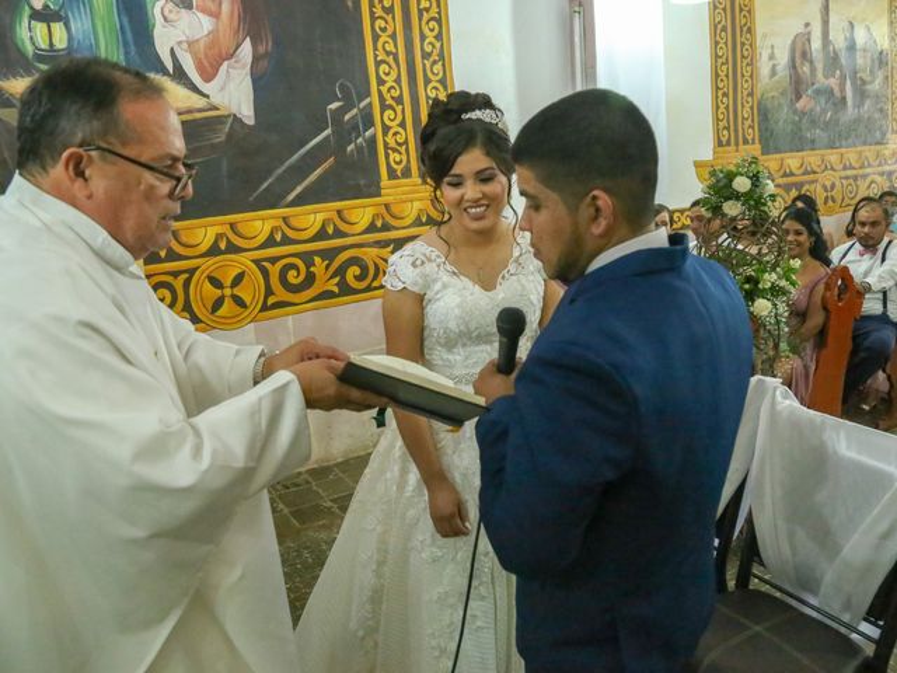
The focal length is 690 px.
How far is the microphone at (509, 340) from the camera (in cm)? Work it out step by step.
Edges: (511, 306), (511, 374)
Actual span across the view: about 13.1 cm
Span in the image = 374 - 306 = 68 px
Depth = focal length * actual span / span in the image = 690 * 13.1 / 68 = 132.9 cm
